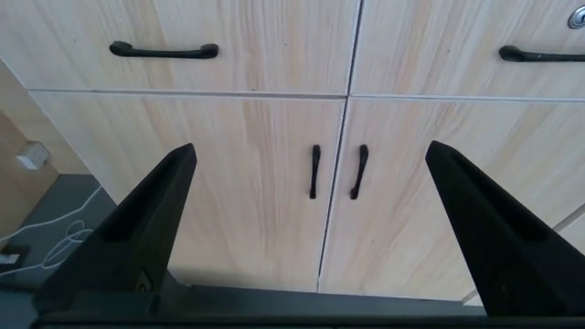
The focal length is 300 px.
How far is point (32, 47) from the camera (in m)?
0.372
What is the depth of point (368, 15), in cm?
33.4
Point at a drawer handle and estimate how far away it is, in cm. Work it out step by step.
Position in the image: (164, 54)
Opposite edges: (109, 48), (217, 52)
Apparent size = √((217 − 109)² + (52 − 48)²) = 108 px
True size ≈ 13.2 cm
Depth = focal length × true size / apparent size = 300 × 13.2 / 108 = 36.7 cm
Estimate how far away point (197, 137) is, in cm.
47.1
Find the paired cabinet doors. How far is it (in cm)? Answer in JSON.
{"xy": [273, 210], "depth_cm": 60.9}
